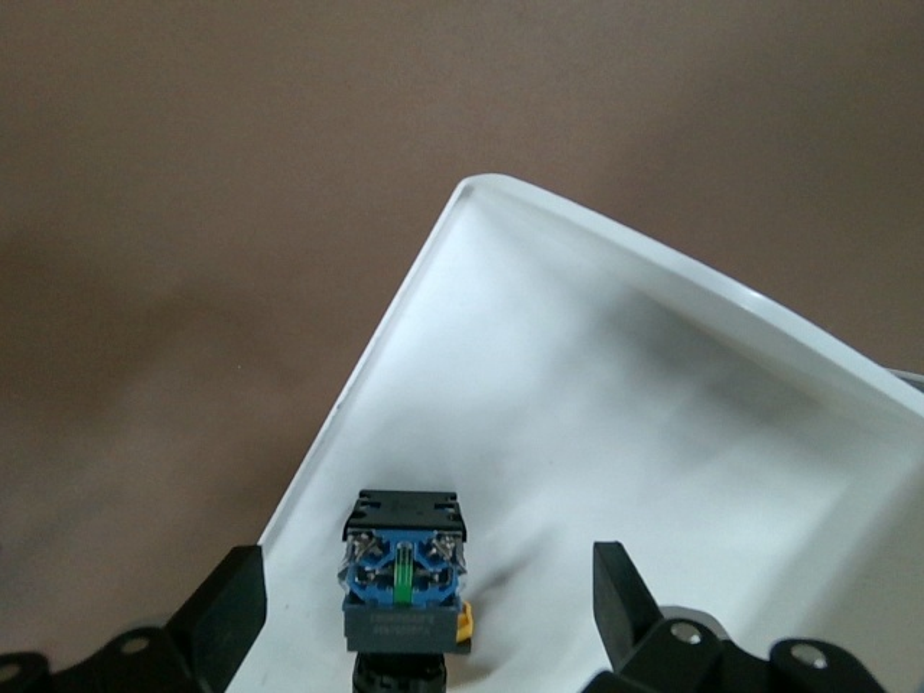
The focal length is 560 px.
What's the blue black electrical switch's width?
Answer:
Roughly 3.8 cm
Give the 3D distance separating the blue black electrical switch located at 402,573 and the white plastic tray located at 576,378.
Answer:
Roughly 8.5 cm
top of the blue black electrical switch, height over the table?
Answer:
Roughly 24.0 cm
